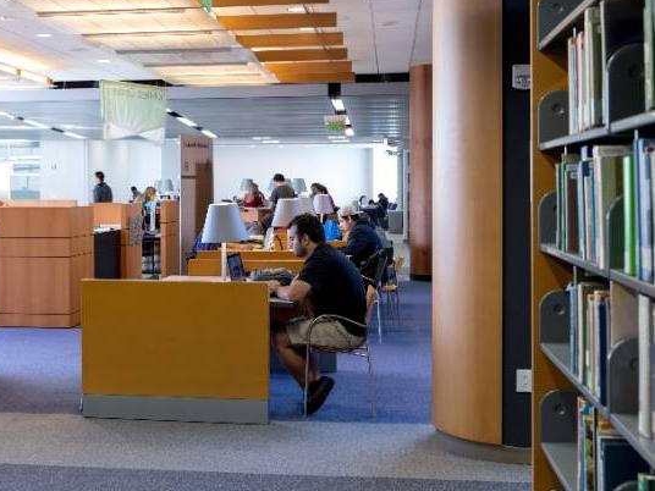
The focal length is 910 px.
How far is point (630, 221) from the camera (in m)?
1.999
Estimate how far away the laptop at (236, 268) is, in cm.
611.3
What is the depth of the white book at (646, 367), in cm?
192.5
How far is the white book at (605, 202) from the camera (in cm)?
225.6
